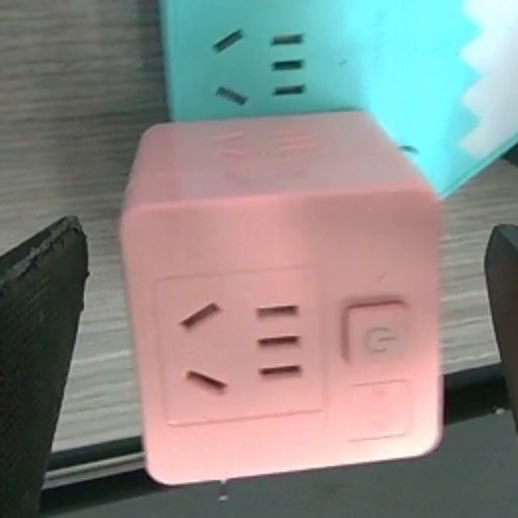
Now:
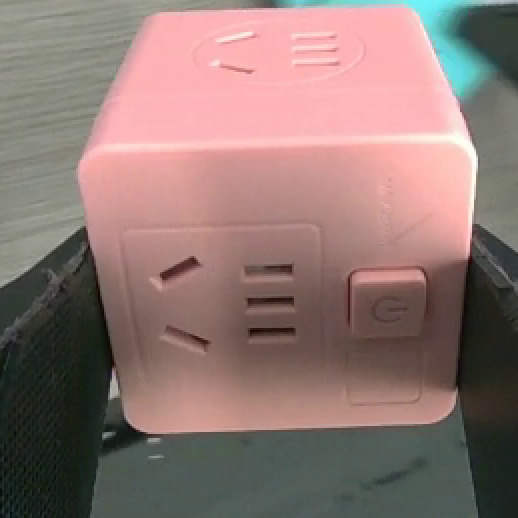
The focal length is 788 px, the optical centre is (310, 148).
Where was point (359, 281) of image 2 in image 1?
moved
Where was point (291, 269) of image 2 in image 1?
moved
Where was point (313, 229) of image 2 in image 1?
moved
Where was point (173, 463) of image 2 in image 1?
[243, 510]
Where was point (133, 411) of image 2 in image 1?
moved
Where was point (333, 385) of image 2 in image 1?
moved
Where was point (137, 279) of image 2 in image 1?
moved
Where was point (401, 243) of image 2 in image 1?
moved
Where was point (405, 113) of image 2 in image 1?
moved
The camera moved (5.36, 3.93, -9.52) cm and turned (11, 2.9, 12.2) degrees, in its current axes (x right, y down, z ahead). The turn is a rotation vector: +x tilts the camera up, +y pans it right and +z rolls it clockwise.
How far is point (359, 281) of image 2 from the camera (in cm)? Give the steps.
In image 1: it moved, so can't triangulate
Depth ≈ 11.8 cm
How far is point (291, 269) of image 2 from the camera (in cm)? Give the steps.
In image 1: it moved, so can't triangulate
Depth ≈ 11.9 cm
